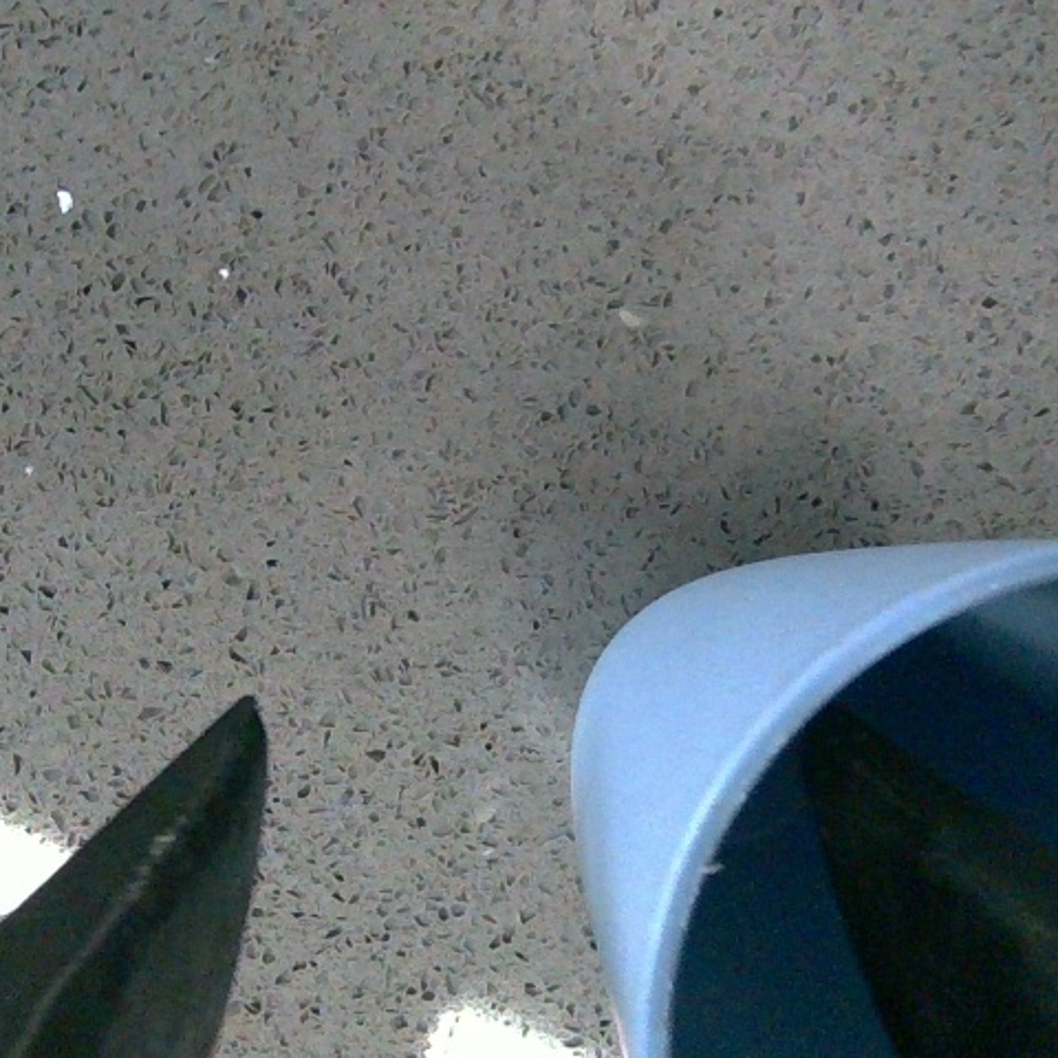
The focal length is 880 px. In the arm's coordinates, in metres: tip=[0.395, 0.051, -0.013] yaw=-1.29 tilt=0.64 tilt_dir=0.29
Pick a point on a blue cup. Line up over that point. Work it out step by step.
Blue cup: at (732, 706)
Spot straight below the gripper: (485, 697)
Error right in the image ≈ 0.014 m
Error up in the image ≈ 0.005 m
Image right, in the arm's axes = (cos(yaw), sin(yaw)) = (cos(-1.29), sin(-1.29)) = (0.277, -0.961)
Image up, in the arm's axes = (-sin(yaw), cos(yaw)) = (0.961, 0.277)
Move = error right * image right + error up * image up = 0.014 * (0.277, -0.961) + 0.005 * (0.961, 0.277) = (0.009, -0.012) m
New position = tip + move = (0.395, 0.051) + (0.009, -0.012) = (0.404, 0.039) m
Distance to move = sqrt(0.009^2 + (-0.012)^2) = 0.015 m
Already lined up (within 0.02 m)? 0.015 < 0.02, so yes
